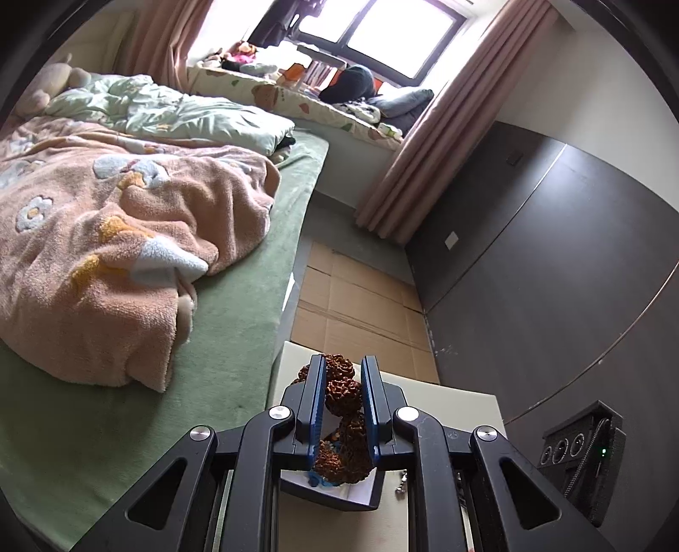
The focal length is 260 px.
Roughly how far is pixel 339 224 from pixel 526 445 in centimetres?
154.5

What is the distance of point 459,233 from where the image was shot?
1314 mm

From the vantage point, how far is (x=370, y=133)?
4.491 ft

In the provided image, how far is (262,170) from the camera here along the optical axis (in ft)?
1.641

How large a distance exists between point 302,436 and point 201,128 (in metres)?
0.763

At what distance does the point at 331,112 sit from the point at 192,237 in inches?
56.16

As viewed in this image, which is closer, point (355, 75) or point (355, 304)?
point (355, 304)

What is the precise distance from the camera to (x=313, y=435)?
0.074 m

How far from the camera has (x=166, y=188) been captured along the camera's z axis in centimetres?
27.9

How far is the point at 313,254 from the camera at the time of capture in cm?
129.5

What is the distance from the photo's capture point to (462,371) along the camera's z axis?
3.181 feet

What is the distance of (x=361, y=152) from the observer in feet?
4.766

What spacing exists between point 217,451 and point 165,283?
22.3cm

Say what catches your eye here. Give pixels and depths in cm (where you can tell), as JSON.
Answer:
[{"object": "pink blanket", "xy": [105, 237]}, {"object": "dark open jewelry box", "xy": [352, 494], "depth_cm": 20.9}]

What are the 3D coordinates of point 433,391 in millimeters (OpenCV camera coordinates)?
(151, 157, 388)

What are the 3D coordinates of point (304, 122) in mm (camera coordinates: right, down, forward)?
(-222, -1036, 1313)

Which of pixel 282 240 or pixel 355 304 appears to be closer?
pixel 282 240

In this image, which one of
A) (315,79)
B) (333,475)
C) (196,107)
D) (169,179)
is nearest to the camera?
(333,475)
